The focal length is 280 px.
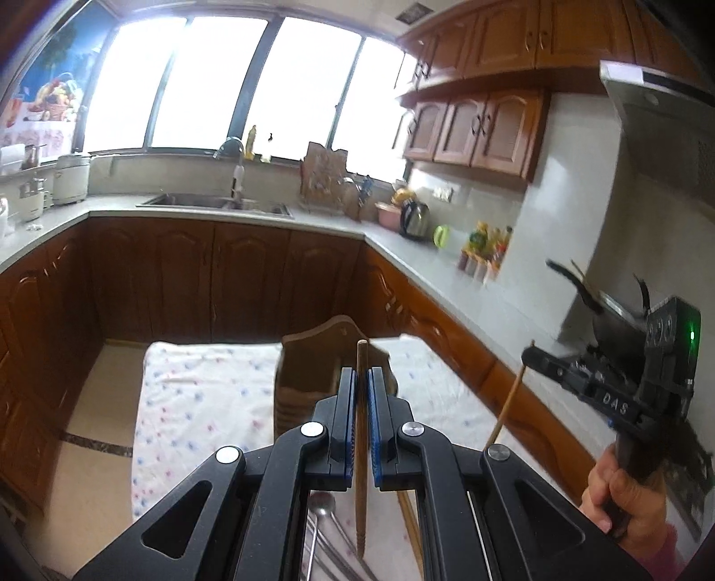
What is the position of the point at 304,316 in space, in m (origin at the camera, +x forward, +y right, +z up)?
(1.248, -0.236, -0.057)

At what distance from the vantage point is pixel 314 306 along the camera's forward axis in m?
1.25

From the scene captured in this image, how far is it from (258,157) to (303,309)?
934 millimetres

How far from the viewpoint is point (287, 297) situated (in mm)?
1193

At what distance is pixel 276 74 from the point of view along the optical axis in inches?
48.44

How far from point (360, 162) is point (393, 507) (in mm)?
1768

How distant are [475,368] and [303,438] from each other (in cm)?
72.5

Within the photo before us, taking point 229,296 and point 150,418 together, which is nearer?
point 150,418

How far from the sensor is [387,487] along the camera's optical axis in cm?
6.4

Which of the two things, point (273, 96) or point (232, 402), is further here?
point (273, 96)

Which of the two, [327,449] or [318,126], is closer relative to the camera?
[327,449]

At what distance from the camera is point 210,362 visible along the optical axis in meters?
0.41

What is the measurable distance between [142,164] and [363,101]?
1.44 m

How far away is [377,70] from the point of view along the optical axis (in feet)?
4.48

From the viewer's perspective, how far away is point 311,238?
1129 mm

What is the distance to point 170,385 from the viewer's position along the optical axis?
1.072 ft

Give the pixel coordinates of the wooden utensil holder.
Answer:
(313, 380)

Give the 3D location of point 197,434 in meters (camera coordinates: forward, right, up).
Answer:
(0.280, -0.200, -0.164)
